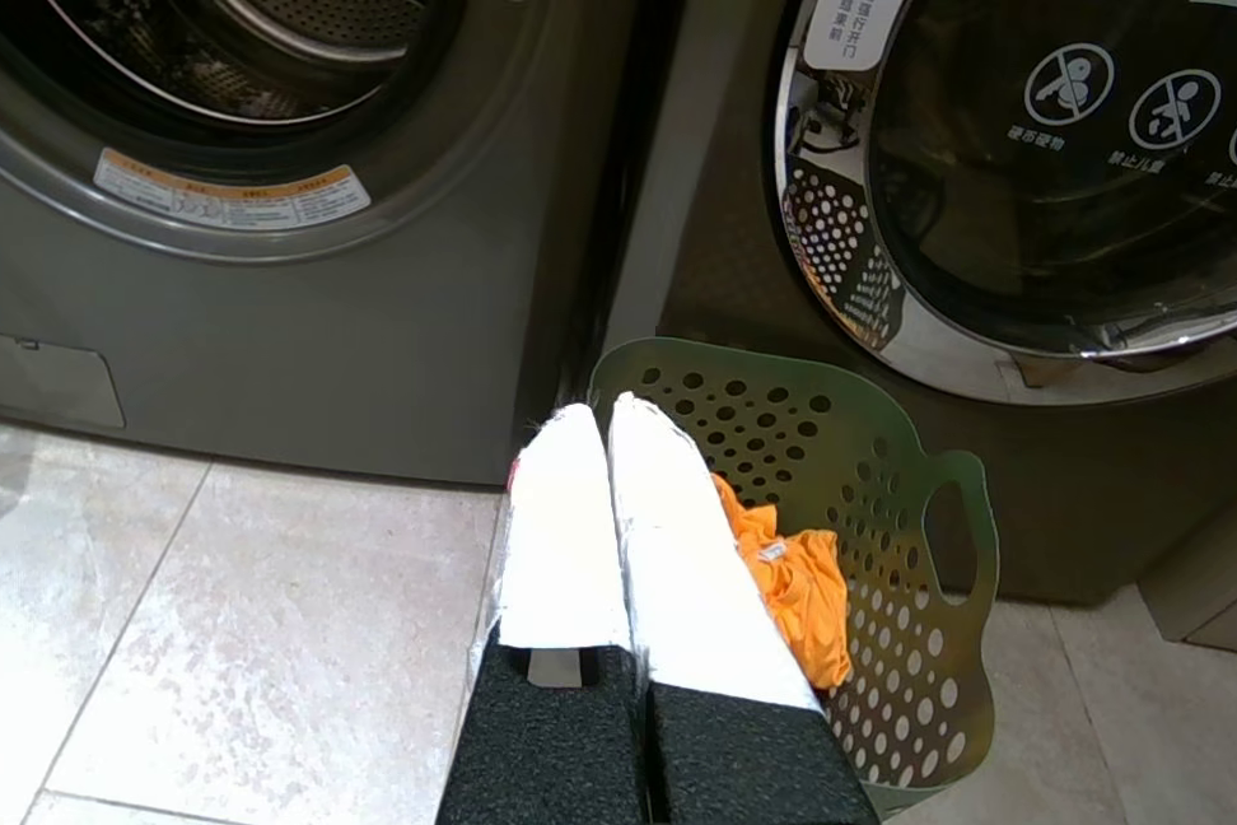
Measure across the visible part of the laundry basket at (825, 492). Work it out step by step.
Actual size: about 36.3 cm
Edges: (721, 347), (993, 725)
Apparent size = sqrt((993 - 721)^2 + (725 - 347)^2) = 466 px
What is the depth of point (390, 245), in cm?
73.1
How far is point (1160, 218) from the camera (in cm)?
62.8
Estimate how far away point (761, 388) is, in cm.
74.7
